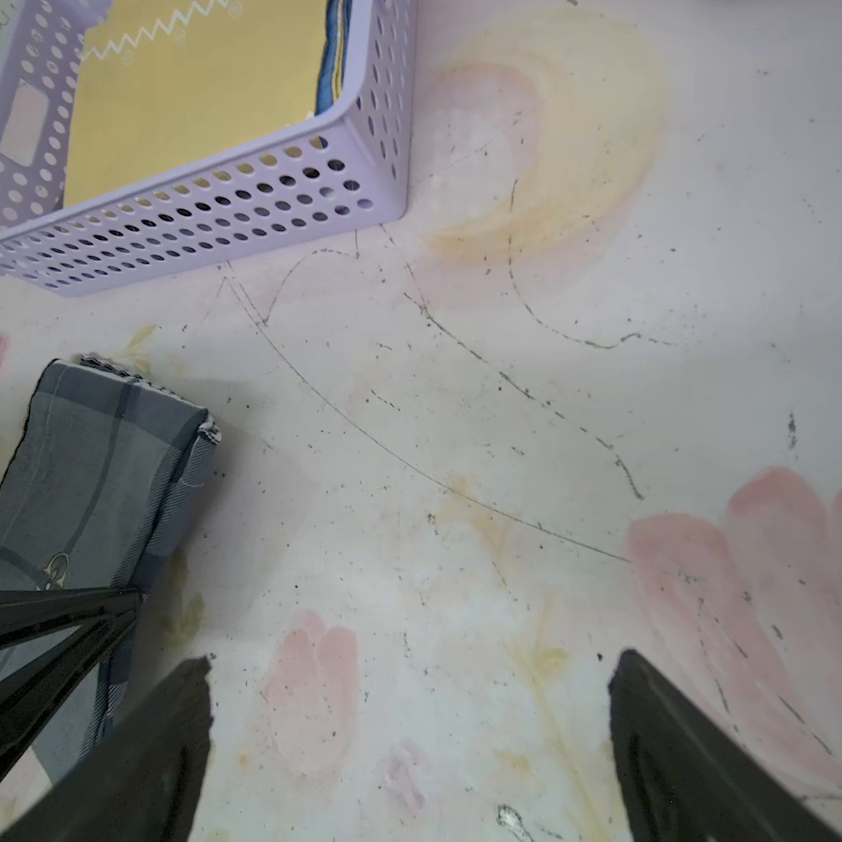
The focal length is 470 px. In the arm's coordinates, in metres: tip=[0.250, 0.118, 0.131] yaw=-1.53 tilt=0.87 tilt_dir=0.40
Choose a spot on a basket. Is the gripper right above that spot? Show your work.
Basket: pixel (315, 179)
Spot straight below the gripper: (516, 636)
Error right in the picture ≈ -0.078 m
Error up in the picture ≈ 0.201 m
Picture right, in the arm's axes = (cos(yaw), sin(yaw)) = (cos(-1.53), sin(-1.53)) = (0.041, -0.999)
Picture up, in the arm's axes = (-sin(yaw), cos(yaw)) = (0.999, 0.041)
Move = error right × picture right + error up × picture up = -0.078 × (0.041, -0.999) + 0.201 × (0.999, 0.041) = (0.198, 0.086) m
New position = tip + move = (0.250, 0.118) + (0.198, 0.086) = (0.448, 0.204) m
Length of the move = √(0.198² + 0.086²) = 0.216 m
Lined up (within 0.02 m)? 0.216 ≥ 0.02, so no
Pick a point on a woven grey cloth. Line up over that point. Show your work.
Woven grey cloth: pixel (85, 516)
Spot straight below the gripper: (516, 636)
Error right in the picture ≈ -0.232 m
Error up in the picture ≈ 0.052 m
Picture right, in the arm's axes = (cos(yaw), sin(yaw)) = (cos(-1.53), sin(-1.53)) = (0.041, -0.999)
Picture up, in the arm's axes = (-sin(yaw), cos(yaw)) = (0.999, 0.041)
Move = error right × picture right + error up × picture up = -0.232 × (0.041, -0.999) + 0.052 × (0.999, 0.041) = (0.042, 0.234) m
New position = tip + move = (0.250, 0.118) + (0.042, 0.234) = (0.292, 0.352) m
Length of the move = √(0.042² + 0.234²) = 0.238 m
Already lined up (within 0.02 m)? 0.238 ≥ 0.02, so no
